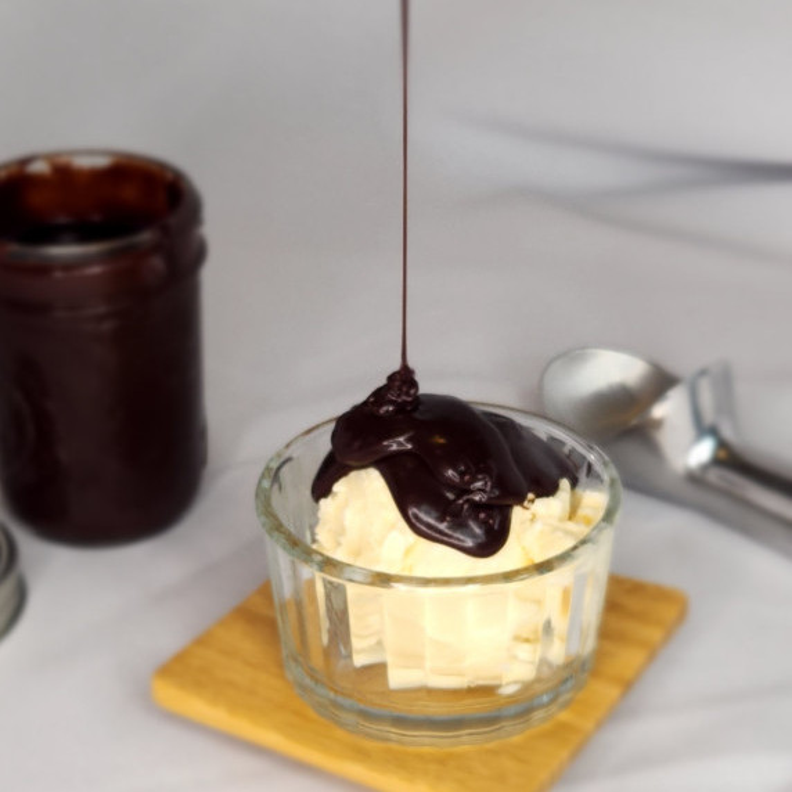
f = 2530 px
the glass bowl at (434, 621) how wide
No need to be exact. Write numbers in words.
Ten centimetres.
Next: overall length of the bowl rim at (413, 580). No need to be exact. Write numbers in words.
Ten centimetres.
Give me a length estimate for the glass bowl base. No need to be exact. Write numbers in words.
Seven centimetres.
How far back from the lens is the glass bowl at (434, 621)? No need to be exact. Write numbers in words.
Sixty-nine centimetres.
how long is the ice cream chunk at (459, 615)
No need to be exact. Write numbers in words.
Eight centimetres.
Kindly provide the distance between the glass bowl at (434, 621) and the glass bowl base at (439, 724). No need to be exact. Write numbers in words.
Three centimetres.
